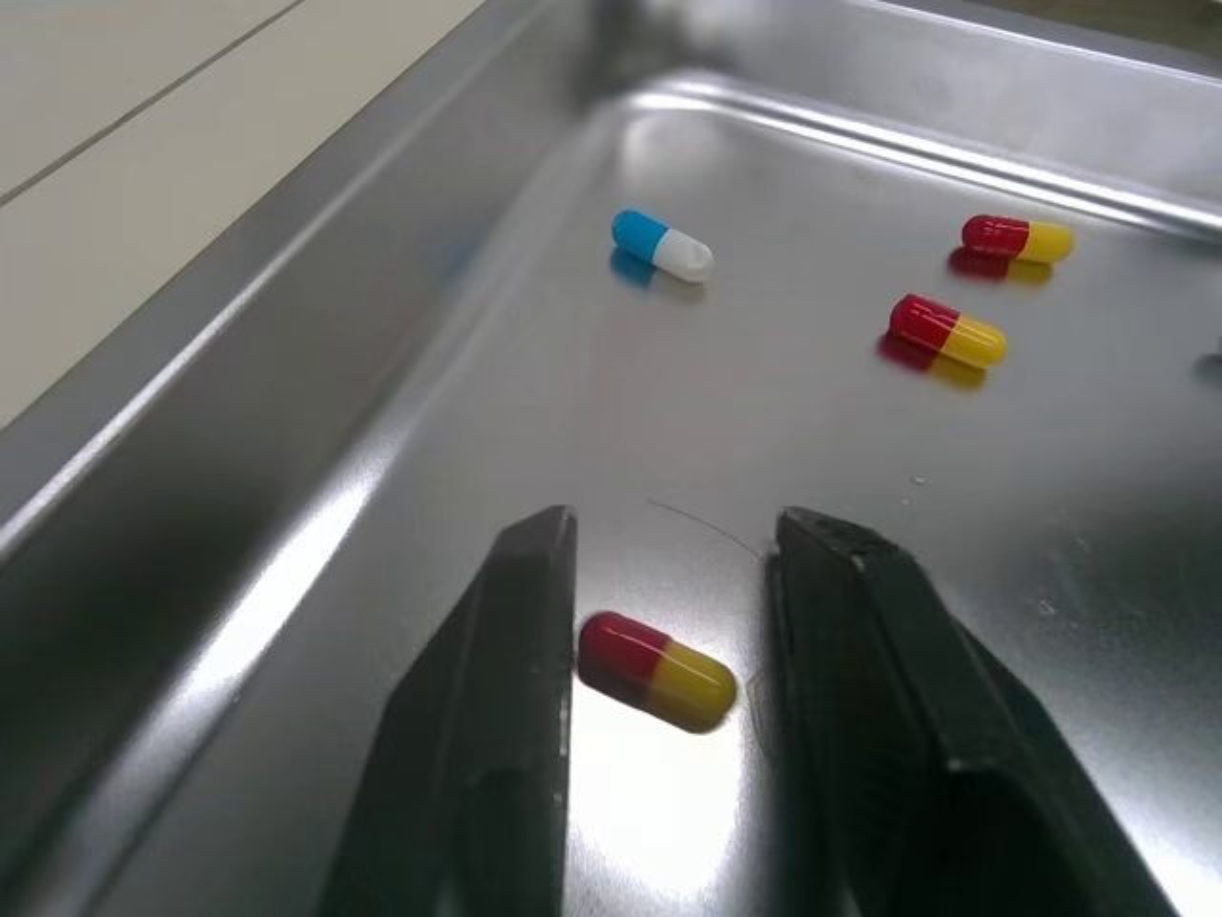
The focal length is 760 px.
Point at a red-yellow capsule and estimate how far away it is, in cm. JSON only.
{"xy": [927, 323], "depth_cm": 12.6}
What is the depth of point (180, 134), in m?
0.154
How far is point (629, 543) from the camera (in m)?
0.103
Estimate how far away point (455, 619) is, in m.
0.075
